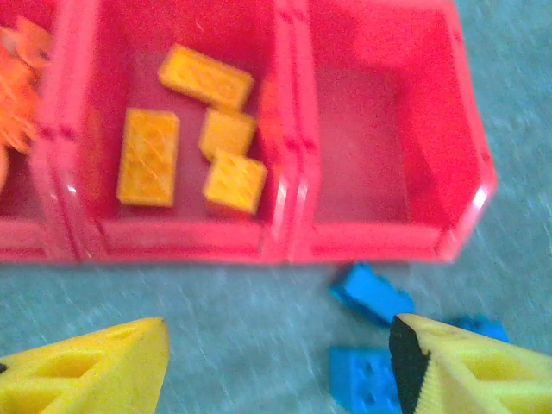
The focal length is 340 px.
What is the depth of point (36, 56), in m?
0.223
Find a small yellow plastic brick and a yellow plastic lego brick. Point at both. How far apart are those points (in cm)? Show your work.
Small yellow plastic brick: pixel (188, 72), depth ≈ 25.6 cm
Yellow plastic lego brick: pixel (150, 146), depth ≈ 22.4 cm
Difference across the image ≈ 6.4 cm
Depth difference = 25.6 - 22.4 = 3.2 cm
Total distance = √(difference across the image² + depth difference²) = √(6.4² + 3.2²) = 7.2 cm
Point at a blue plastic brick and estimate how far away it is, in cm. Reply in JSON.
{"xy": [368, 293], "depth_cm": 21.7}
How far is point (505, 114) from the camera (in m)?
0.321
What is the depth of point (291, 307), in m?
0.237
